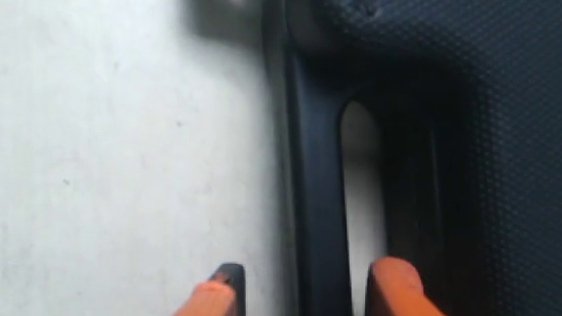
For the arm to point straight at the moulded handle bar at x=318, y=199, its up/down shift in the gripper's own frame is 2.5 centimeters up.
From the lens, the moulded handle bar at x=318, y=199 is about 11.4 centimeters away.
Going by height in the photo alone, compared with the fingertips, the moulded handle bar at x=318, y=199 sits higher.
